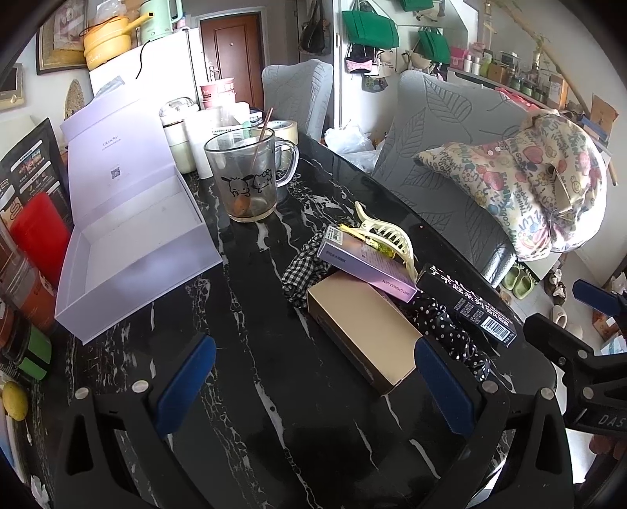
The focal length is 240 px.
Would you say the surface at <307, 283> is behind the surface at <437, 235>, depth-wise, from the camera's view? Nope
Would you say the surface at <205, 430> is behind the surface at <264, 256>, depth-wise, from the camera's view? Nope
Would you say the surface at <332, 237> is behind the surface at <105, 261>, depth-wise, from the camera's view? Nope
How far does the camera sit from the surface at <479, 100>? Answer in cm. 31.5 cm
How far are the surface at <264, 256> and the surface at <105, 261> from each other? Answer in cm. 26.6 cm
